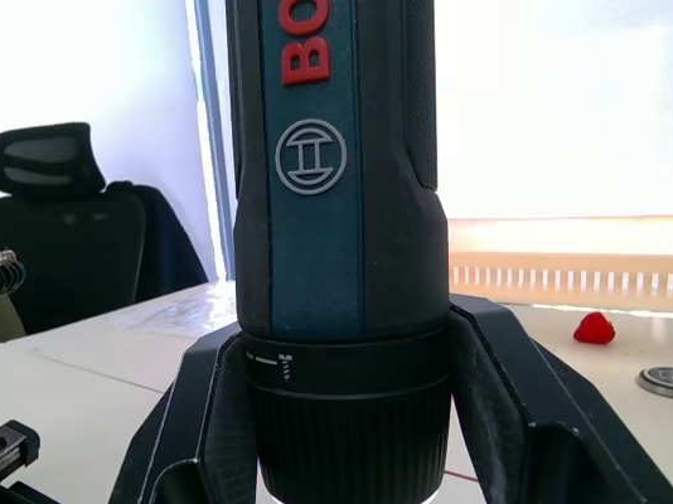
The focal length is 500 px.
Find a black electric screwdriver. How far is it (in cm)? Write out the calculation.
Location: (342, 226)
Opposite edges: (237, 267), (446, 260)
Apparent size = √((446 - 237)² + (267 - 260)²) = 209 px
Physical size ≈ 3.5 cm
Depth = focal length × physical size / apparent size = 500 × 3.5 / 209 = 8.4 cm
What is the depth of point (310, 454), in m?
0.083
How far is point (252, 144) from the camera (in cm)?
7.9
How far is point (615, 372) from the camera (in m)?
0.387
